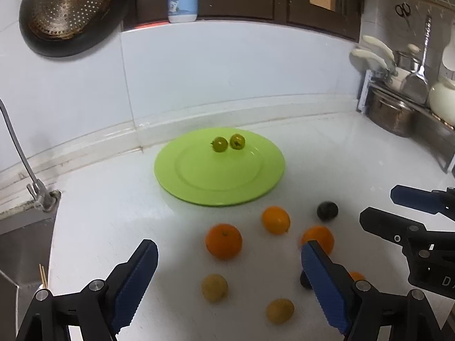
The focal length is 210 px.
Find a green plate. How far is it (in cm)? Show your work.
Position in the image: (198, 174)
Edge pixels: (154, 167), (284, 167)
Size in pixels = 284 - 154 = 130 px
Actual size ~ 21.3 cm
Depth = focal length * actual size / size in pixels = 210 * 21.3 / 130 = 34.4 cm
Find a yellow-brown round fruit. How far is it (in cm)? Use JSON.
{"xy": [279, 309], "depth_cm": 16.8}
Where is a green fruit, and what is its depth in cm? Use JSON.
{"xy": [236, 140], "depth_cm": 38.6}
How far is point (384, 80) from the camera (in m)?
0.513
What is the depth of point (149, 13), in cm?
30.7
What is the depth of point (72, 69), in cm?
26.4
